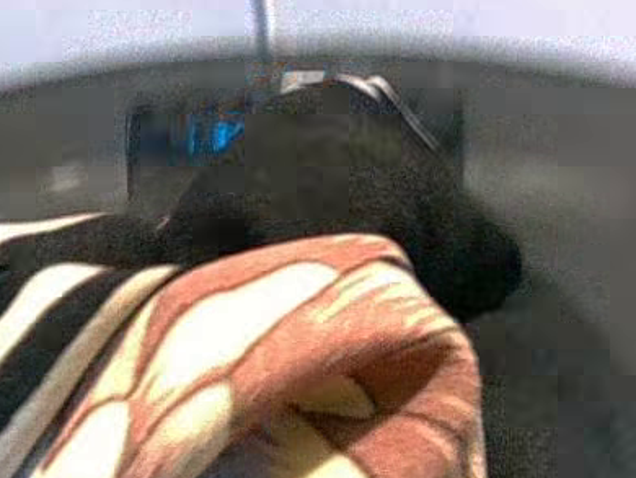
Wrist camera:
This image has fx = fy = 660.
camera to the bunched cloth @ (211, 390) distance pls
5.2 centimetres
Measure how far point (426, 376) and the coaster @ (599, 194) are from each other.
I can't find the coaster in this picture.
